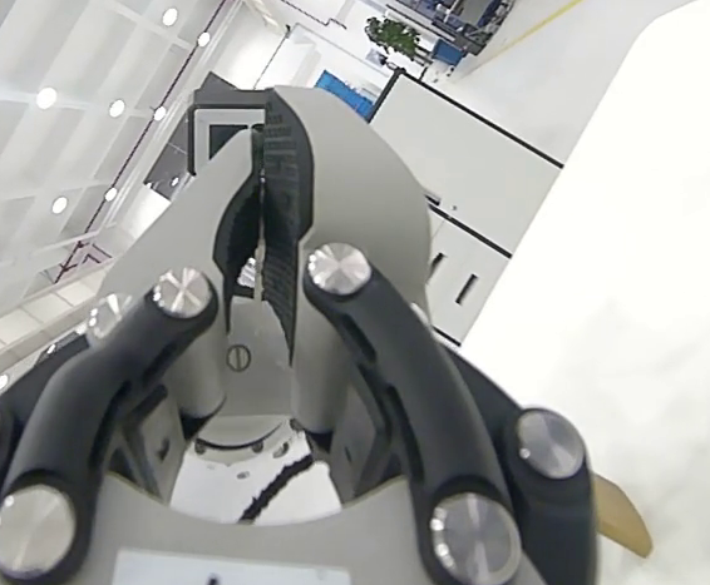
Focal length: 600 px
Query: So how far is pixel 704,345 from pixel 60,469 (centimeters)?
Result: Approximately 33.1 cm
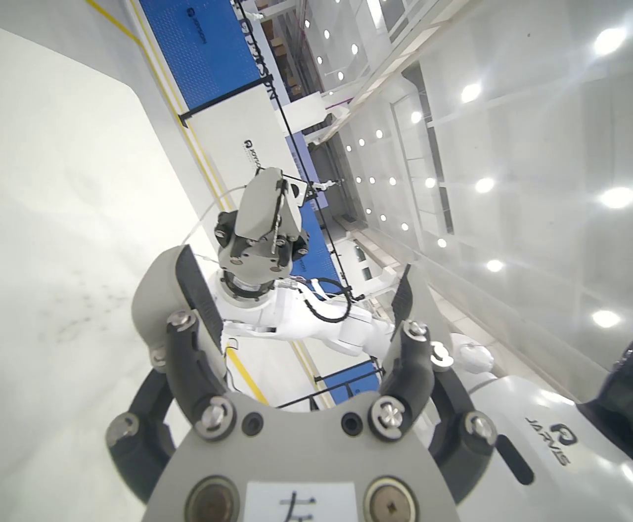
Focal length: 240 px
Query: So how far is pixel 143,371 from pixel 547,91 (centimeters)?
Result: Approximately 878.4 cm
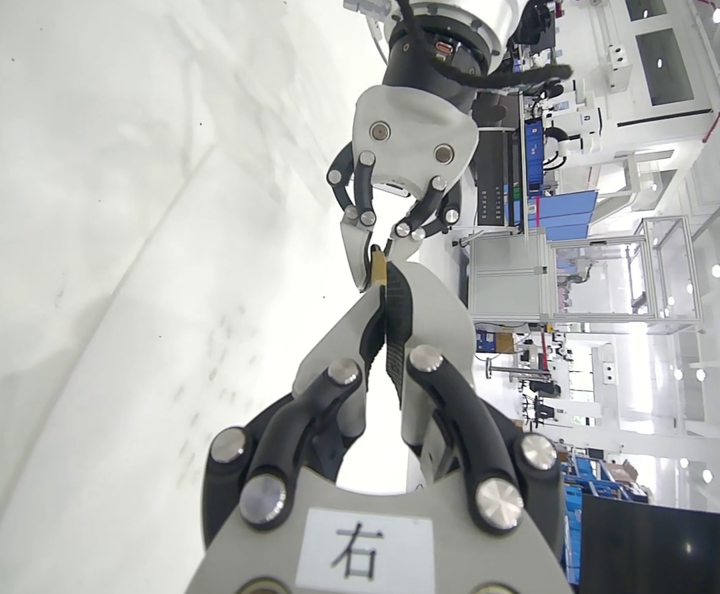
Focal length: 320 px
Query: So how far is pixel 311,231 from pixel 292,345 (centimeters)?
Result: Approximately 10.8 cm
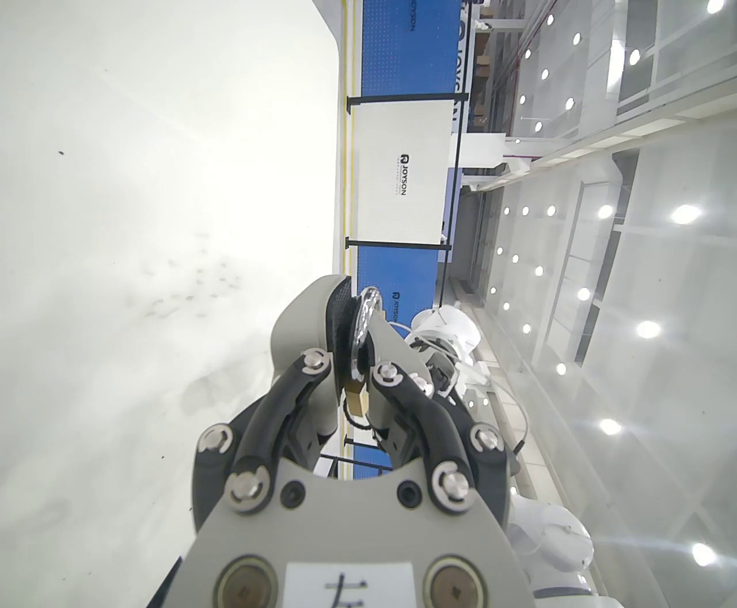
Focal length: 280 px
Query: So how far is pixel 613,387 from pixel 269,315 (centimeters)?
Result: Approximately 1037.2 cm
